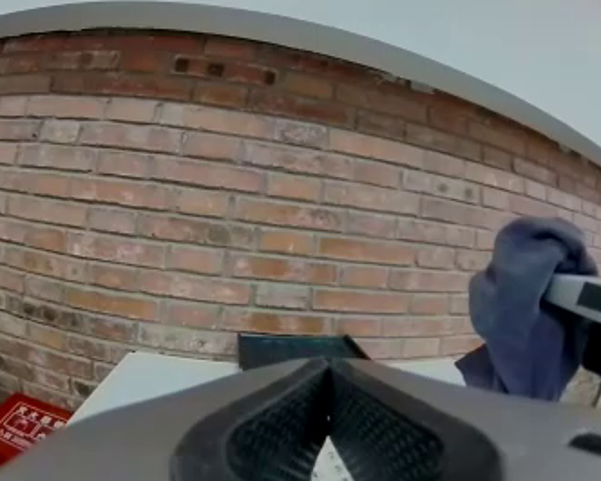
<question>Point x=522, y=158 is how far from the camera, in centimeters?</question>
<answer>~63.8 cm</answer>
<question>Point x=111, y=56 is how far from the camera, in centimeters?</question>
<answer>~48.3 cm</answer>
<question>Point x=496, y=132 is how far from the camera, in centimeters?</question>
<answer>~61.8 cm</answer>
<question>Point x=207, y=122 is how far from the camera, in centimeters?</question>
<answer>~52.9 cm</answer>
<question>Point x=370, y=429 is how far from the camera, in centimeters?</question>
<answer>~8.0 cm</answer>
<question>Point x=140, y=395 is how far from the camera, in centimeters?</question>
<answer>~41.5 cm</answer>
